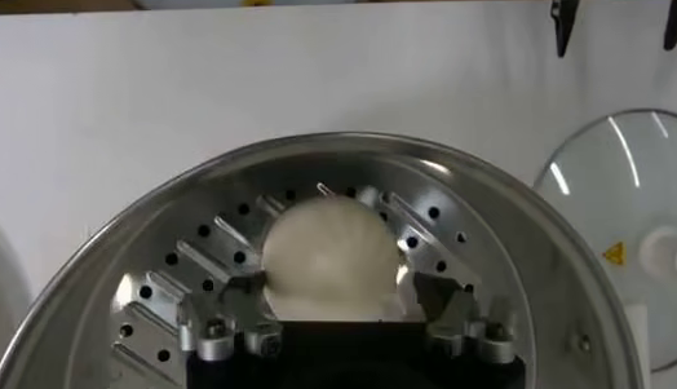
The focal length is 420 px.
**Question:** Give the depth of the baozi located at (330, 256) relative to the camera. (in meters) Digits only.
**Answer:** 0.229

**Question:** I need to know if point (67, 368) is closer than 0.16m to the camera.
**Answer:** No.

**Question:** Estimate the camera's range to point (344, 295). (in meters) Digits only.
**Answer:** 0.227

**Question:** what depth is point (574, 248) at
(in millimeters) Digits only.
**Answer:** 197

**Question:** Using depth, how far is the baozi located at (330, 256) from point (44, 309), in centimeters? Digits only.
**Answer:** 13.0

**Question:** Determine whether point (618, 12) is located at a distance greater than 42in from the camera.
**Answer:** No.

